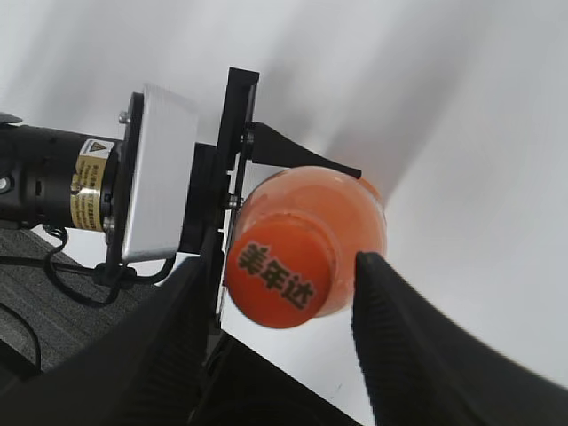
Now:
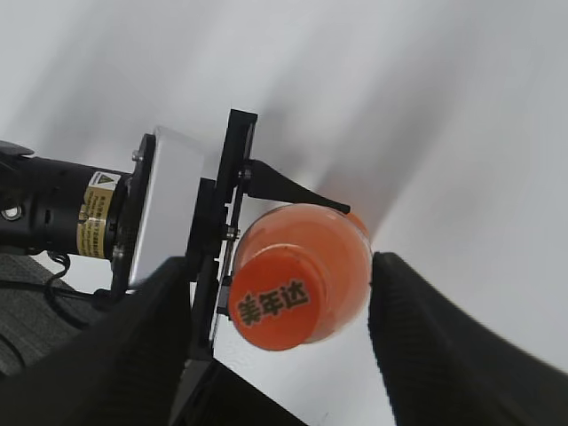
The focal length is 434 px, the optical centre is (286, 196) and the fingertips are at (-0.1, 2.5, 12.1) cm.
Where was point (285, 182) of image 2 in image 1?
[291, 146]
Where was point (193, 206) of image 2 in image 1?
[189, 173]
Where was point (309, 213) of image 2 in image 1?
[315, 176]
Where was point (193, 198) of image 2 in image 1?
[188, 165]
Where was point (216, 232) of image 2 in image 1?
[218, 201]
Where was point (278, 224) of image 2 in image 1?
[281, 189]
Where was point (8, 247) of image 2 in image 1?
[1, 221]
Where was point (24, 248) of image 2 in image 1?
[17, 221]
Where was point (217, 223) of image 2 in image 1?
[219, 191]
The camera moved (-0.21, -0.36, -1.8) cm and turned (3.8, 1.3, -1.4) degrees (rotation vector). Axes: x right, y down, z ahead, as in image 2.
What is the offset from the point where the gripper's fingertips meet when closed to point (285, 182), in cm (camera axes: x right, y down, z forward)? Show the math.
In image 1: (291, 146)
Lens distortion: small
Corrected for the turn = (291, 146) rotated by (-3.8, -1.3, 1.4) degrees = (282, 175)
Shift in y = 175 - 182 = -7 px, too small to triangulate
Depth by eye ≈ 27.9 cm
Right of the camera = (x - centre x) × depth / focal length = (285 - 286) × 27.9 / 434 = -0.1 cm
Down from the camera = (y - centre y) × depth / focal length = (182 - 196) × 27.9 / 434 = -0.9 cm
Offset = (right, down, depth) - fingertips = (-0.1, -0.9, 27.9) - (-0.1, 2.5, 12.1) = (0.0, -3.4, 15.8) cm
If I closed now, would that point be between the fingertips? no
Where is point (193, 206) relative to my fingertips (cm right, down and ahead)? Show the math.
In image 1: (189, 173)
Lens distortion: small
Corrected for the turn = (189, 173) rotated by (-3.8, -1.3, 1.4) degrees = (179, 199)
Shift in x = 179 - 193 = -14 px
Pixels from centre = 179 - 286 = -107 px
Depth = (focal length × move right - pixels from centre × move ahead) / shift = (434 × (-0.21) - (-107) × (-1.8)) / (-14) = (-91.14 - 192.6) / (-14) = -283.74 / (-14) = 20.3 cm
Right of the camera = (x - centre x) × depth / focal length = (193 - 286) × 20.3 / 434 = -4.4 cm
Down from the camera = (y - centre y) × depth / focal length = (206 - 196) × 20.3 / 434 = 0.5 cm
Offset = (right, down, depth) - fingertips = (-4.4, 0.5, 20.3) - (-0.1, 2.5, 12.1) = (-4.3, -2.0, 8.2) cm
If I closed now, would that point be between the fingertips? no
